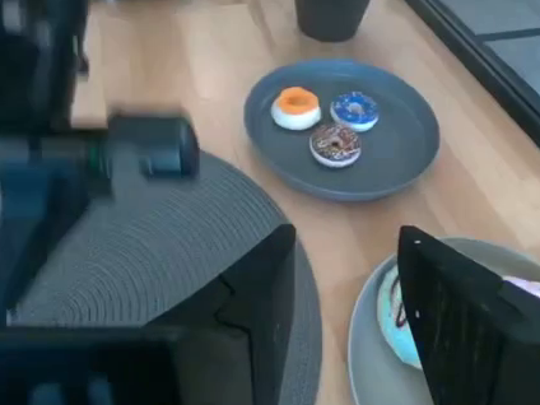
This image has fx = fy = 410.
Q1. Is the orange donut seen at column 296, row 101 within a radius of 20 cm around the gripper fingertips?
A1. nope

Q2. What forward distance along the gripper's axis separates the fingertips from the sprinkled donut seen at column 333, row 140? Tell me briefly.
A2. Roughly 28.5 cm.

Q3. The gripper must shift which way to line up with the grey plate seen at column 401, row 143, left or right? Tell me briefly.
A3. Confirmed: right.

Q4. gripper pushed 50 cm where it points... still short of the grey plate seen at column 401, row 143?
A4. nope

